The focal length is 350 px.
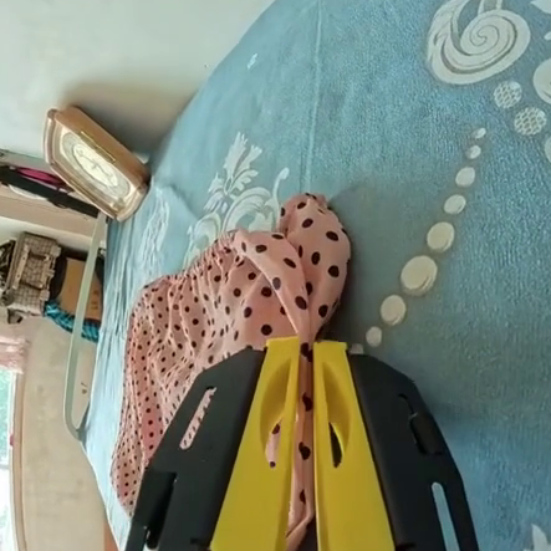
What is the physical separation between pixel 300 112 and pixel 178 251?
285 mm

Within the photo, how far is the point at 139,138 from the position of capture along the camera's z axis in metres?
0.936

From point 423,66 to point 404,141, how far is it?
5.5cm

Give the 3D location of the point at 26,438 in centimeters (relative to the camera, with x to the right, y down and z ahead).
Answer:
(-229.0, 131.6, 247.5)

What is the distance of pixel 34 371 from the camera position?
8.541ft

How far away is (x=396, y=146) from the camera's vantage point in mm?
188

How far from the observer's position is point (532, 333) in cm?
10.1

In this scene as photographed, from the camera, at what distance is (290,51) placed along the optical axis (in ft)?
1.158

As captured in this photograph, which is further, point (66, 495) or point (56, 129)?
point (66, 495)

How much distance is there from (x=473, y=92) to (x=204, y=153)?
0.427m

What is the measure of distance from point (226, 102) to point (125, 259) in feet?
2.069

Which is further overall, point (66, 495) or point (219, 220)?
point (66, 495)

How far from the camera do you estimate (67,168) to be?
1.030 meters

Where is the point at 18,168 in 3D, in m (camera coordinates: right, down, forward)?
(-0.942, -0.440, 1.098)

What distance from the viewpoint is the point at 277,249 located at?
201mm

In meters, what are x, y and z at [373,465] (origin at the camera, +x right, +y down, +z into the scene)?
(0.022, 0.042, 0.068)

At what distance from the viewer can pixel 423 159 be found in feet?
0.553

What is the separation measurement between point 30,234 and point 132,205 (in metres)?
1.670

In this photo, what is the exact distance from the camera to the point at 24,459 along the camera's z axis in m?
2.420

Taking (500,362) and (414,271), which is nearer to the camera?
(500,362)

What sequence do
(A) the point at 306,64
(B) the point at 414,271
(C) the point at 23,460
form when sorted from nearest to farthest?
1. (B) the point at 414,271
2. (A) the point at 306,64
3. (C) the point at 23,460

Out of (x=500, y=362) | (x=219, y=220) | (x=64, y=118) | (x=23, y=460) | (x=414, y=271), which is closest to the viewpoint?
(x=500, y=362)

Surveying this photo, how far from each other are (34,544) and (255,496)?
4053 mm
